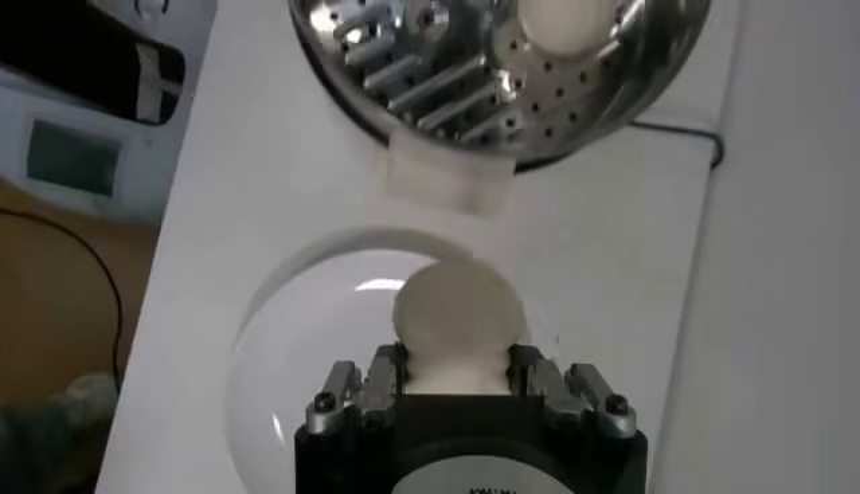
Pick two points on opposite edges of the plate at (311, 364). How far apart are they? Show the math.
Actual size ≈ 24.7 cm
Edge pixels: (235, 459), (375, 250)
Size in pixels = √((375 − 235)² + (459 − 250)²) = 252 px
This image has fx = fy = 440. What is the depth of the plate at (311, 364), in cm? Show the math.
Distance from the camera = focal length × actual size ÷ size in pixels = 440 × 24.7 ÷ 252 = 43.1 cm
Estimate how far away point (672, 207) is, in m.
0.52
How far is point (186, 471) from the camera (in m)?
0.45
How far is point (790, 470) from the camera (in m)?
0.42
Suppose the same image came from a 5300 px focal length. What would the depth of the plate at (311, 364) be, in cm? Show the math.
Distance from the camera = focal length × actual size ÷ size in pixels = 5300 × 24.7 ÷ 252 = 519.5 cm
